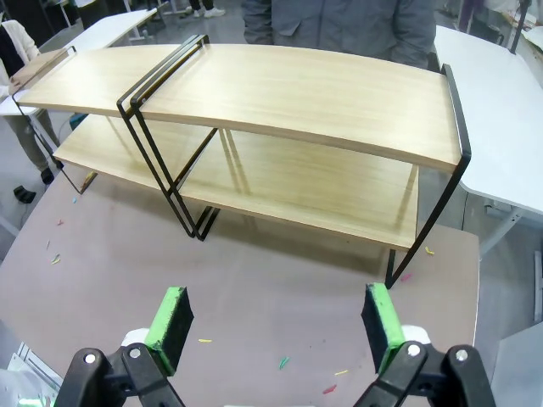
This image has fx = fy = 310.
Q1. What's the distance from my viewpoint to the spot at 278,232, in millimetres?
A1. 638

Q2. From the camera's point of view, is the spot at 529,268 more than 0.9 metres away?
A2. Yes.

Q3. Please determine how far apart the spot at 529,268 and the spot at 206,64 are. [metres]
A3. 1.797

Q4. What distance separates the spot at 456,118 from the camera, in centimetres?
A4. 30.3

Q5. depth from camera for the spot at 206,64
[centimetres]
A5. 41.6

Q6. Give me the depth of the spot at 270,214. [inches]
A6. 18.5

